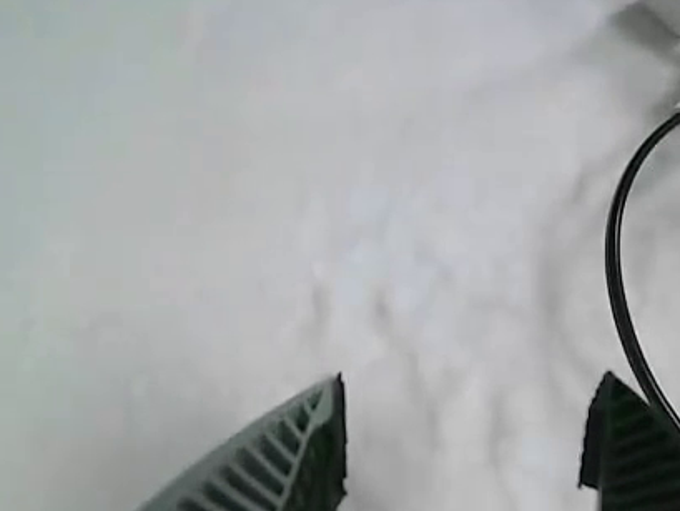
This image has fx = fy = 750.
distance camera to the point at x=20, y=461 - 24.4 cm
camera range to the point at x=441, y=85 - 28.7 cm
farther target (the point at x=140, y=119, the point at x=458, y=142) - the point at x=140, y=119
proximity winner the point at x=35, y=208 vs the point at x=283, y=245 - the point at x=283, y=245
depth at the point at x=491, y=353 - 21.8 cm
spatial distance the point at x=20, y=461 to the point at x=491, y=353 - 15.1 cm
